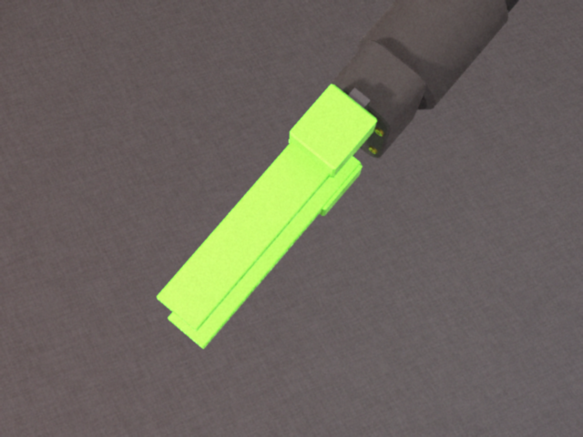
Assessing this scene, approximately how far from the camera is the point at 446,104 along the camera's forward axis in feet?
3.665

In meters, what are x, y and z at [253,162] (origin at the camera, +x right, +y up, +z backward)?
(-0.031, 0.046, -1.063)

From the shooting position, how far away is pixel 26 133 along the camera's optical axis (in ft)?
3.518

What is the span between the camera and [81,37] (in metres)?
1.149

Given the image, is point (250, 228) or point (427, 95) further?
point (427, 95)

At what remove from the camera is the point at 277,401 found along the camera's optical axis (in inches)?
36.16

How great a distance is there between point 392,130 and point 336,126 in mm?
44

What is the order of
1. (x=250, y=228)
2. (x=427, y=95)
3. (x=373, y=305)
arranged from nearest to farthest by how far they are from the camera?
(x=250, y=228) → (x=427, y=95) → (x=373, y=305)

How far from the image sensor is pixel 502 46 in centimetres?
116.7

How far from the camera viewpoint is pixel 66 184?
103.9 cm

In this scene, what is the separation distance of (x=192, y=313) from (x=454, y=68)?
17.7cm

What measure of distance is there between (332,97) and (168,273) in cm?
43.1

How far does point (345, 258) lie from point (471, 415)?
16.4 centimetres

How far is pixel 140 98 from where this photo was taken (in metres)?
1.104

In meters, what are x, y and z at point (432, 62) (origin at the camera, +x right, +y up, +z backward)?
(0.067, 0.075, -0.617)

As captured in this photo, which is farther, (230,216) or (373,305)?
(373,305)

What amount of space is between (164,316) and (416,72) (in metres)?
0.414

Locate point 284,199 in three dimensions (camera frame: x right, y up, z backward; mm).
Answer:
(-3, 8, -583)

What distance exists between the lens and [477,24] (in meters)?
0.625

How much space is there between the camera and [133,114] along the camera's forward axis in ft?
3.582

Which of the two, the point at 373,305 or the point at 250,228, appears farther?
the point at 373,305

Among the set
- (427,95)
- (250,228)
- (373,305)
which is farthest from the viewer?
(373,305)

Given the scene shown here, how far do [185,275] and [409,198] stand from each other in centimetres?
49.5
